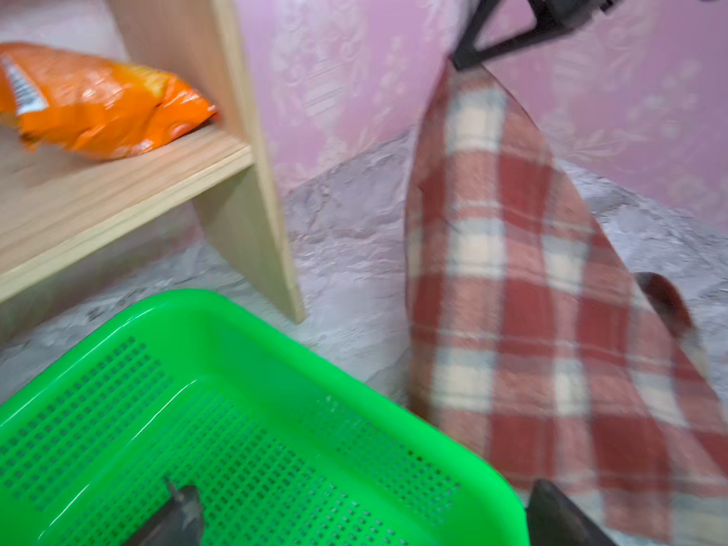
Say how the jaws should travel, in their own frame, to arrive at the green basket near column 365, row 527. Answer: Left by 0.1 cm; down by 22.3 cm; forward by 13.5 cm.
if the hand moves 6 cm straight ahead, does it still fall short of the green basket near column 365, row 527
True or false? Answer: True.
